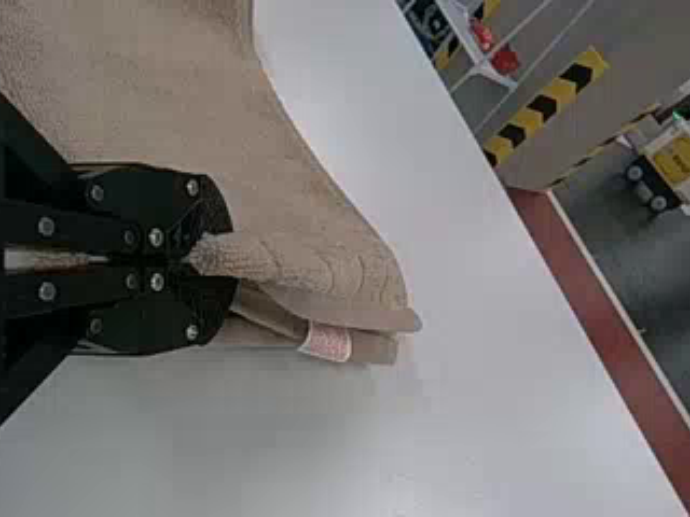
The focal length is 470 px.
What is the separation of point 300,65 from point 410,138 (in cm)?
12.3

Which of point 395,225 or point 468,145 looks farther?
point 468,145

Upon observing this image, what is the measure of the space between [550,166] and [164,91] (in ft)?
8.573

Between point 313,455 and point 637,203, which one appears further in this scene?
point 637,203

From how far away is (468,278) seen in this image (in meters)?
0.386

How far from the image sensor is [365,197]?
0.372 meters

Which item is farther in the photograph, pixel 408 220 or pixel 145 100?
pixel 408 220

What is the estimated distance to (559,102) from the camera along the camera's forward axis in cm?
199.2

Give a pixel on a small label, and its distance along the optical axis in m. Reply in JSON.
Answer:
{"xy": [326, 343], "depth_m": 0.250}

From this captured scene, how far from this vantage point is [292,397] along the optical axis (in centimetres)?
24.7

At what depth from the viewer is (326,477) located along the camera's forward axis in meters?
0.232

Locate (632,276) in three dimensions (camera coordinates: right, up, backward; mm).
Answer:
(2082, -133, -3175)

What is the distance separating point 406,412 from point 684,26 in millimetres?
2329

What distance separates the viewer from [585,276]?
8.798 ft

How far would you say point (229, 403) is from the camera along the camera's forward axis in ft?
0.749

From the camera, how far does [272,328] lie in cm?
24.5

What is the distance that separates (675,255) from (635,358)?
2303 millimetres

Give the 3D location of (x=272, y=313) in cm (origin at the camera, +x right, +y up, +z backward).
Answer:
(-3.6, -2.8, -24.5)
